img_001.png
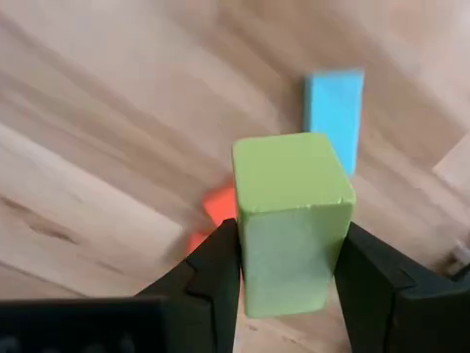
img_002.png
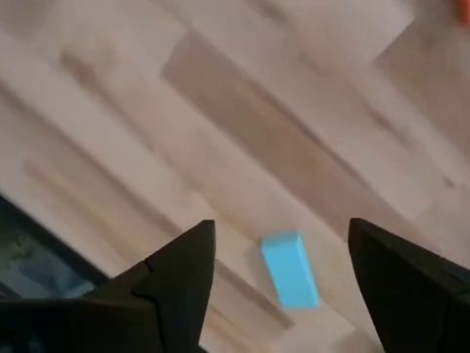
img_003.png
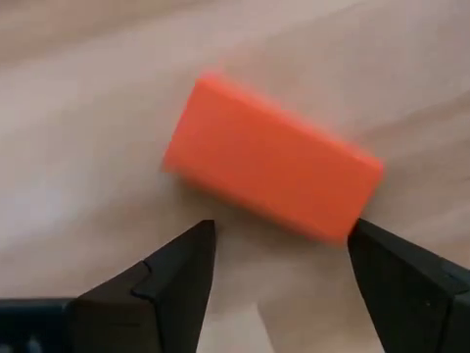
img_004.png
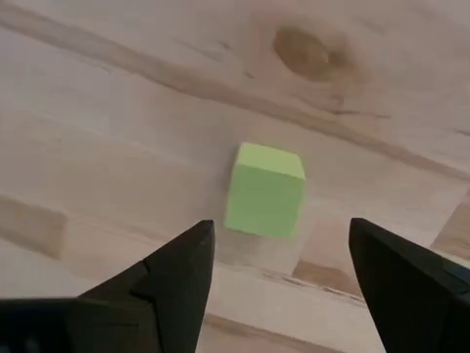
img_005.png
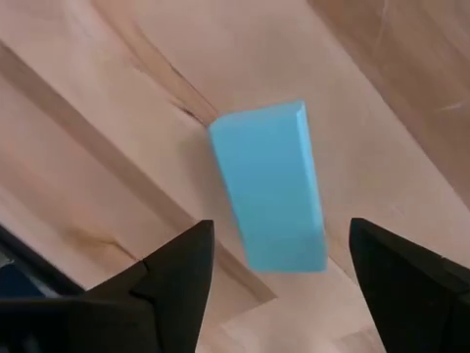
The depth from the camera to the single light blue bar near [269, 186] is 10.7 cm.
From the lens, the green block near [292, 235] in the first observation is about 8.4 cm away.
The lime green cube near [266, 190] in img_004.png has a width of 2.9 cm.
